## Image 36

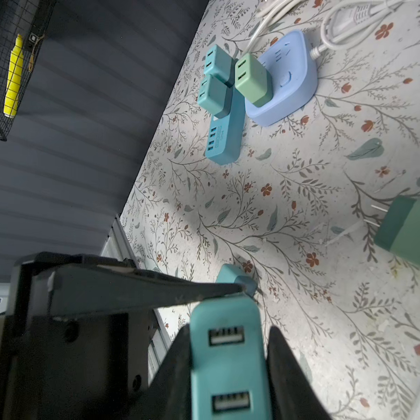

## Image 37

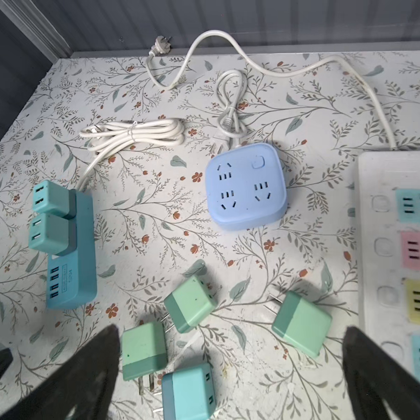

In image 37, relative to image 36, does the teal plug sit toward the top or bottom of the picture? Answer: bottom
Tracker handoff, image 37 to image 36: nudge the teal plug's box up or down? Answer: up
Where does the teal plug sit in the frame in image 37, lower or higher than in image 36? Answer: lower
